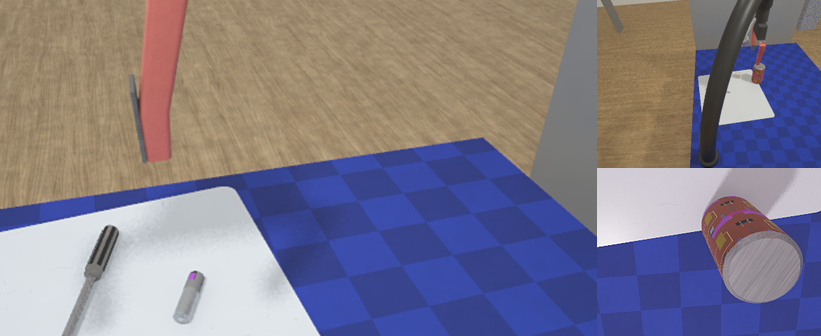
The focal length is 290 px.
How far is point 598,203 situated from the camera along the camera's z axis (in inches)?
12.36

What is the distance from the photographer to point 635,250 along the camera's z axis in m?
0.347

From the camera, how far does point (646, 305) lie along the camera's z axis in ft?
1.256

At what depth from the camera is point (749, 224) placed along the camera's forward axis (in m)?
0.248

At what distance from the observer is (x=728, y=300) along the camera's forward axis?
1.313 feet

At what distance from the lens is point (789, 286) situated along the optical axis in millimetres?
253

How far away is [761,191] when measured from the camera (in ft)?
1.126

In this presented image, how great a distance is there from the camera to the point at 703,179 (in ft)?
1.065

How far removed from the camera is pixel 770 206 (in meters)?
0.352
